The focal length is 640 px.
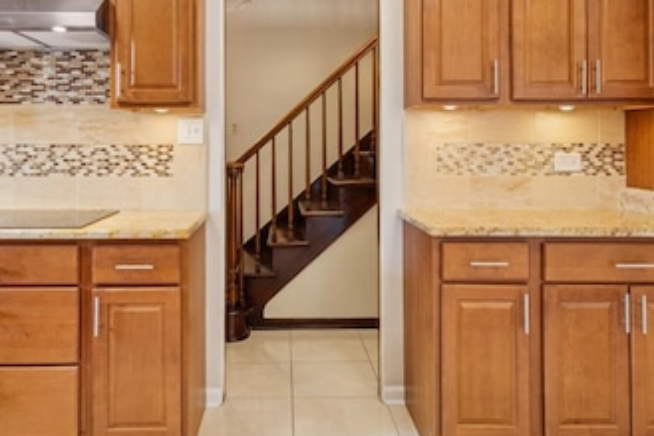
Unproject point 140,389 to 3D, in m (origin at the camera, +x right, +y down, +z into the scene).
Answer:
(-0.72, 0.65, 2.44)

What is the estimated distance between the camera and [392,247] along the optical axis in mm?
3247

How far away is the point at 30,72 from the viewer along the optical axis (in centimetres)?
290

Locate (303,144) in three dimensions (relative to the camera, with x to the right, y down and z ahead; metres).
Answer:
(-0.22, -0.64, 5.51)

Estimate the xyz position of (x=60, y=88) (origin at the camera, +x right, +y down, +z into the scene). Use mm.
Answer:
(-1284, -622, 2922)

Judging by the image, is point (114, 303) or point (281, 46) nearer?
point (114, 303)

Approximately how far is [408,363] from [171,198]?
1377mm

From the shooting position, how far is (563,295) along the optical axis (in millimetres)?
2642

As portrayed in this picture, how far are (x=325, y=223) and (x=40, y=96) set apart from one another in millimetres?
2219

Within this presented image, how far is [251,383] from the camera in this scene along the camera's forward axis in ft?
11.5

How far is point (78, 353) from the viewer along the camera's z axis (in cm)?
240

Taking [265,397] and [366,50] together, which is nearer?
[265,397]

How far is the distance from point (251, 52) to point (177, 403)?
375 centimetres

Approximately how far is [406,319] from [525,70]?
1.28m

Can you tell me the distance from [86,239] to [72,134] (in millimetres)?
838

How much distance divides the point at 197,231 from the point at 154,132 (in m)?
0.56

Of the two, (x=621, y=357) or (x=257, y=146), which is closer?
(x=621, y=357)

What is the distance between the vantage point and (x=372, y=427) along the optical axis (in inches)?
119

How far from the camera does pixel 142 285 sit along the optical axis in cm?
242

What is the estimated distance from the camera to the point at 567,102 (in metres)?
2.88

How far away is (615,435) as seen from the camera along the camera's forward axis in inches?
106

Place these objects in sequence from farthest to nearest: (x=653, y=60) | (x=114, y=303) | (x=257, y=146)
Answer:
1. (x=257, y=146)
2. (x=653, y=60)
3. (x=114, y=303)

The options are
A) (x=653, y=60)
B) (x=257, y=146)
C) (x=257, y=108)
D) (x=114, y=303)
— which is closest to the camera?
(x=114, y=303)
